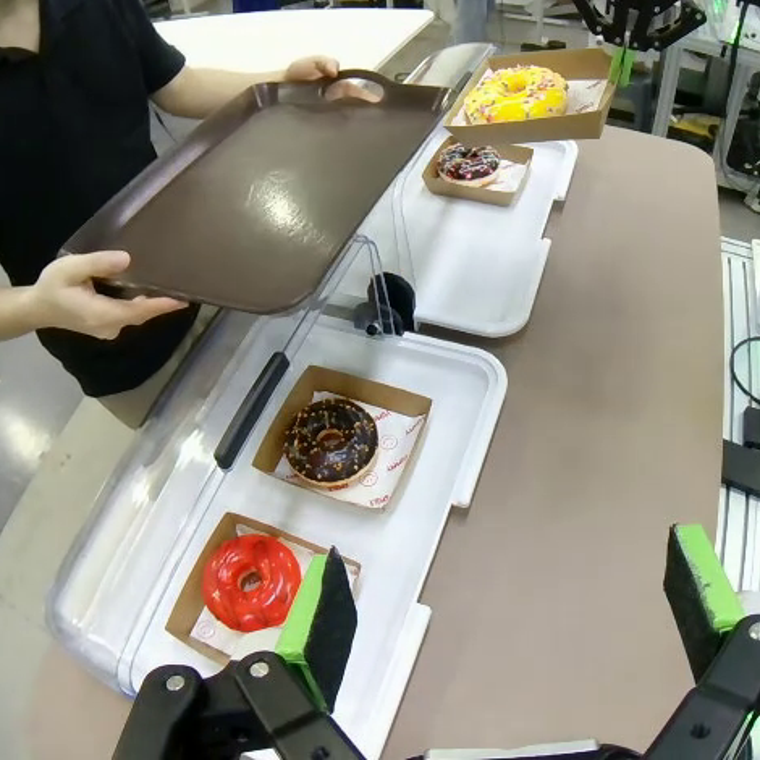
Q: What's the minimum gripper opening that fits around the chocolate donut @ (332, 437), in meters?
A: 0.090 m or so.
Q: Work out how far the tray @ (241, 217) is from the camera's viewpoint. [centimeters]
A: I'd estimate 49.8 cm.
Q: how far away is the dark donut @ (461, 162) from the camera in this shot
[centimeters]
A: 81.9 cm from the camera.
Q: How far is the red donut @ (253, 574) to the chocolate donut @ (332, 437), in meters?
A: About 0.153 m.
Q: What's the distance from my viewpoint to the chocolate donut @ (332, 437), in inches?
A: Roughly 21.9 in.
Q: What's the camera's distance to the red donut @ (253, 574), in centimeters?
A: The depth is 47.9 cm.
